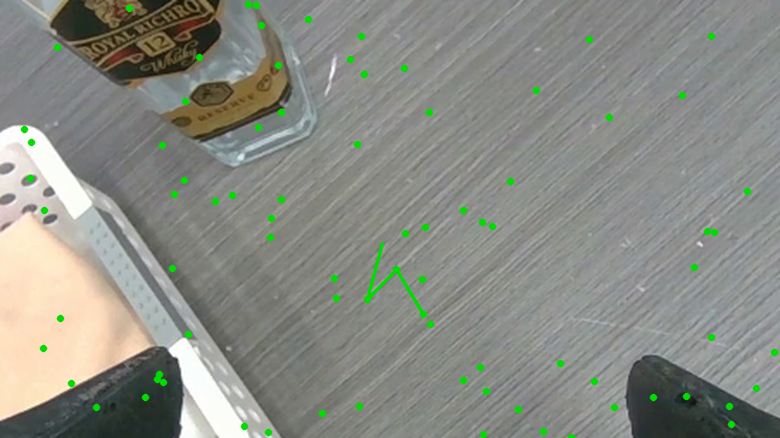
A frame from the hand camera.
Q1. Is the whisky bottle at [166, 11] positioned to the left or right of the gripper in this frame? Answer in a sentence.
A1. To reach the whisky bottle at [166, 11], the hand has to go left.

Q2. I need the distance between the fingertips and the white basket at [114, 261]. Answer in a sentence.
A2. The white basket at [114, 261] sits 21.6 cm from the gripper's fingertips.

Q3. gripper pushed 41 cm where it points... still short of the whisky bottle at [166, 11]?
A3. nope

